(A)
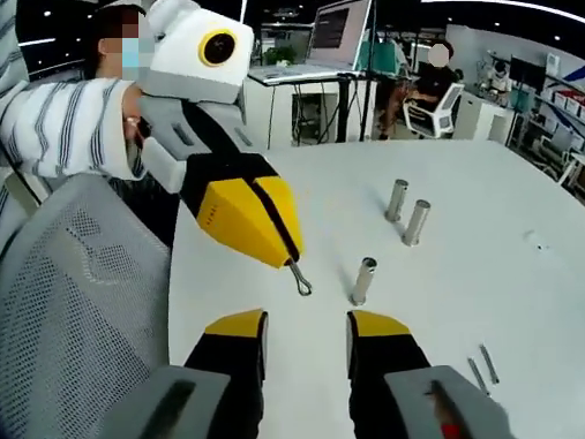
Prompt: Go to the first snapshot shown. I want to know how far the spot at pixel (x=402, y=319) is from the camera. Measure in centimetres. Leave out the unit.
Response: 22.4

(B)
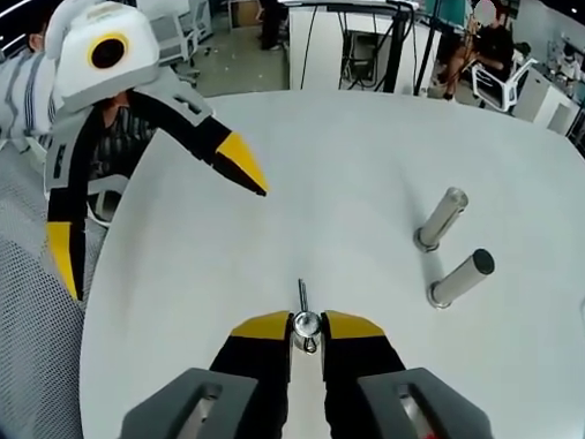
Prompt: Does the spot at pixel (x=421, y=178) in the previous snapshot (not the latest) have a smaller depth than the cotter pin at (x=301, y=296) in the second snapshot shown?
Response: no

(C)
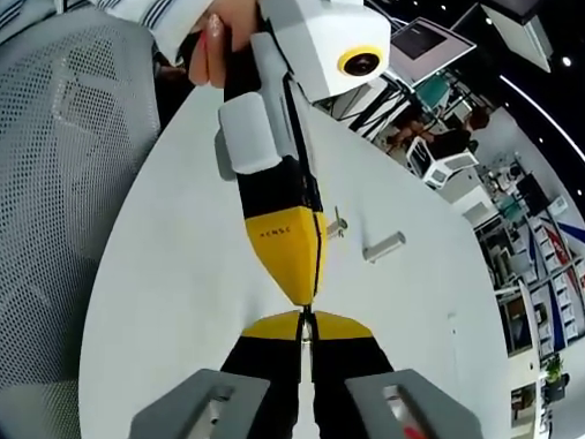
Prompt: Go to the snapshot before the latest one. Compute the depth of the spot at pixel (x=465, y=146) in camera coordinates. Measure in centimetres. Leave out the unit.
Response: 29.0

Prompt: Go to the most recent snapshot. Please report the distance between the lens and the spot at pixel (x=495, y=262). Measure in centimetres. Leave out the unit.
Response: 335.4

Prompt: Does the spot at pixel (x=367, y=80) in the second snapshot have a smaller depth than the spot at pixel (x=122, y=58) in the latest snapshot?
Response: no

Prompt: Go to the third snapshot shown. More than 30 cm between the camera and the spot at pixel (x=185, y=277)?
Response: no

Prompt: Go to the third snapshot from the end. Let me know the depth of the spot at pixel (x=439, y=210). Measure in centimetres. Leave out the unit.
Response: 37.2

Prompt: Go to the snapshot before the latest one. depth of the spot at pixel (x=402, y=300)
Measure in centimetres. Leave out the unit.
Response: 17.3

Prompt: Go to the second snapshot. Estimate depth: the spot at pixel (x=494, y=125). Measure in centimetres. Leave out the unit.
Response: 34.4

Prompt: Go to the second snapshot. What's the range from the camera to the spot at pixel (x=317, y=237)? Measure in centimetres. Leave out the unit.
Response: 20.9

